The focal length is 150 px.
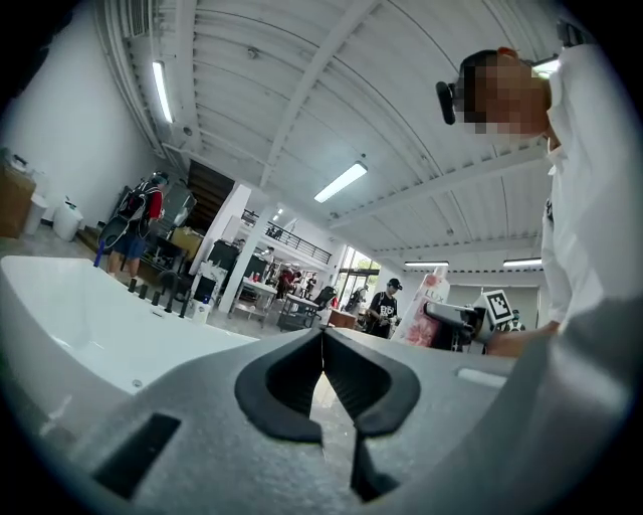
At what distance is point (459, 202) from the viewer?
70.82 inches

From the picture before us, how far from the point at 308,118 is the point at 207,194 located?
356.5 cm

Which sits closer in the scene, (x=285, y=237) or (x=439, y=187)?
(x=439, y=187)

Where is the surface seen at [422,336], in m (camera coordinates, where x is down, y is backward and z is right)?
(0.141, -0.215, 0.174)

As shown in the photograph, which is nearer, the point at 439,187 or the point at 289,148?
the point at 439,187

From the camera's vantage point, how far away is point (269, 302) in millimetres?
3230

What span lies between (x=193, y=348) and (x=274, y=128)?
8.629 ft

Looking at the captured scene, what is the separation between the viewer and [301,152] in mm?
2124

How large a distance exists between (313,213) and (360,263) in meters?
2.659

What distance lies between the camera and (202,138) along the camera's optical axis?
7.096ft

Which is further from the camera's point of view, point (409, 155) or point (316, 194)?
point (316, 194)

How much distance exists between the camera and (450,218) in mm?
2188

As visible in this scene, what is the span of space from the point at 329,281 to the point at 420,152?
4.691 metres

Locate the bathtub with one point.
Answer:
(71,312)

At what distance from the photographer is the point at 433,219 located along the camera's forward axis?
7.960 feet

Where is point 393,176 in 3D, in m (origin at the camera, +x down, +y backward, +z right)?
(-1.147, -1.963, 1.053)

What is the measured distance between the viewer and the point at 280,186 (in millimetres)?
3209

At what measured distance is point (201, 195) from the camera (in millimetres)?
3417
